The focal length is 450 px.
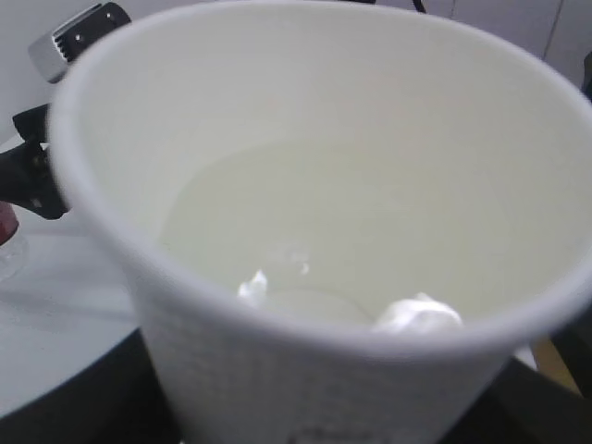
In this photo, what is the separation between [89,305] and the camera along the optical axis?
0.362m

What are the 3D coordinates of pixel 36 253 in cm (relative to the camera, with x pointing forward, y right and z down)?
(40.5, -22.9, 4.1)

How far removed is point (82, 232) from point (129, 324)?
126 mm

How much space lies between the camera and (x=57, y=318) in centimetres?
35.2

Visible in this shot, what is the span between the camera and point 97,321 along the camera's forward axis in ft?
1.150

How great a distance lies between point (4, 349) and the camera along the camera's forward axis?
0.331 metres

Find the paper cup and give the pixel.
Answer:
(323, 120)

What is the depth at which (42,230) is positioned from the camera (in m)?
0.430

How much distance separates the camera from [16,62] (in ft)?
1.752

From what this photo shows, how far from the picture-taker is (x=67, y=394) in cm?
6.8

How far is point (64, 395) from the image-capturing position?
68 millimetres

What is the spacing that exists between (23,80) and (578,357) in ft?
2.048

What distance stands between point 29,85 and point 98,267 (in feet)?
0.977

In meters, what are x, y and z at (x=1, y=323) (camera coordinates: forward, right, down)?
(0.349, -0.224, 0.088)

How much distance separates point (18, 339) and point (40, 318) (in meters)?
0.021
